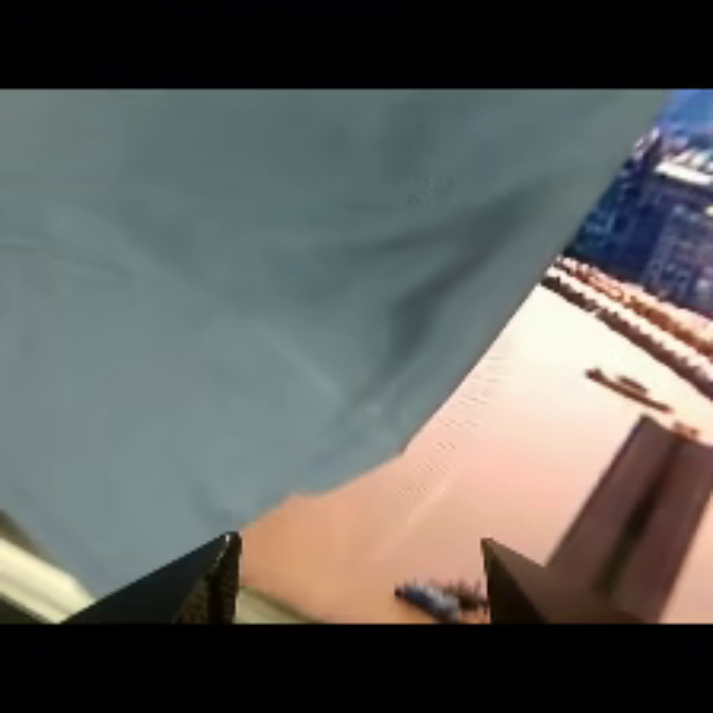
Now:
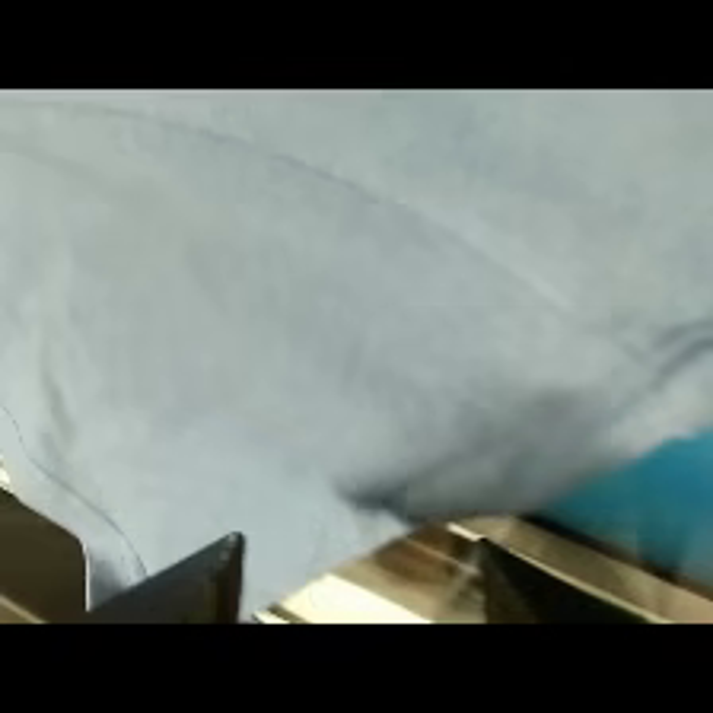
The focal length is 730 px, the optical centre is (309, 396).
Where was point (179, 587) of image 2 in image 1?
on the gripper
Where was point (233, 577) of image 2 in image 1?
on the gripper
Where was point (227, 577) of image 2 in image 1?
on the gripper
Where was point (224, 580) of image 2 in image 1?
on the gripper
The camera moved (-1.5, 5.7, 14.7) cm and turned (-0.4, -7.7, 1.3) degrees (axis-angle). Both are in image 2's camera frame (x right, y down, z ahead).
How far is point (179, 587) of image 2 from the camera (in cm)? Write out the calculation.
In image 1: it moves with the camera, so can't triangulate
Estimated depth ≈ 15.2 cm
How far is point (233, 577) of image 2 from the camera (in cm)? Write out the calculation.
In image 1: it moves with the camera, so can't triangulate
Estimated depth ≈ 18.3 cm
